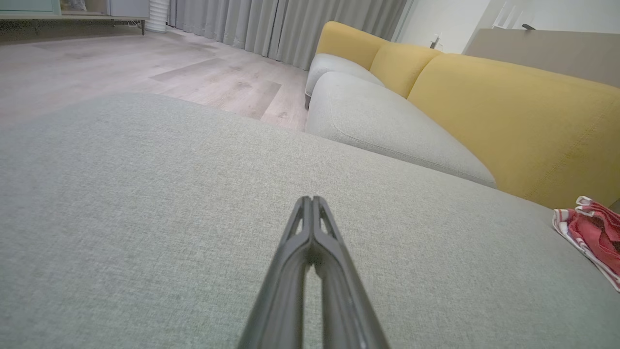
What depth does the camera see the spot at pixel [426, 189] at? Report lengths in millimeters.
I'd estimate 353 millimeters.
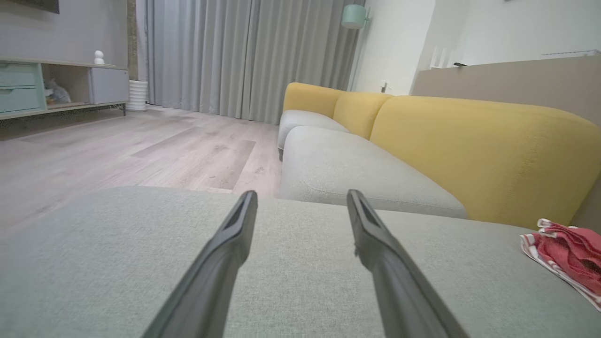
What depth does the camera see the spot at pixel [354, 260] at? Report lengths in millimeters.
I'd estimate 298 millimeters.
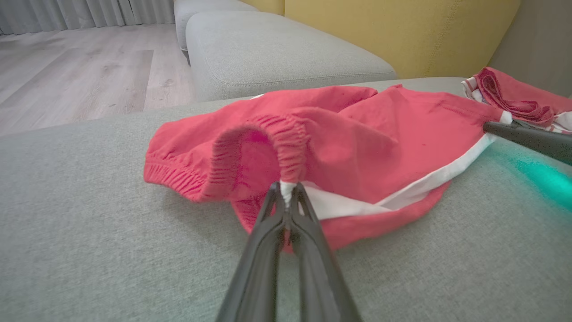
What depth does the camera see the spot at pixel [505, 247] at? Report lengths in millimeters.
I'd estimate 152 millimeters.
